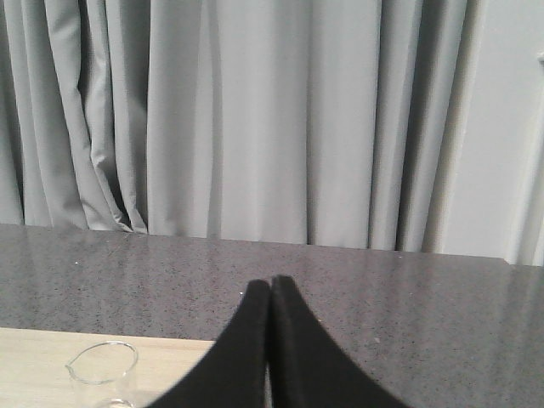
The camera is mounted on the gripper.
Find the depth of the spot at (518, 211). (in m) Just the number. 0.725
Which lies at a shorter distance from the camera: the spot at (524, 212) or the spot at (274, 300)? spot at (274, 300)
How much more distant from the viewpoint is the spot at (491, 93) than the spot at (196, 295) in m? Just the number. 0.111
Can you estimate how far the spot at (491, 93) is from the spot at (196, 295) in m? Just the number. 0.559
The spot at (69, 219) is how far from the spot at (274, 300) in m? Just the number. 0.765
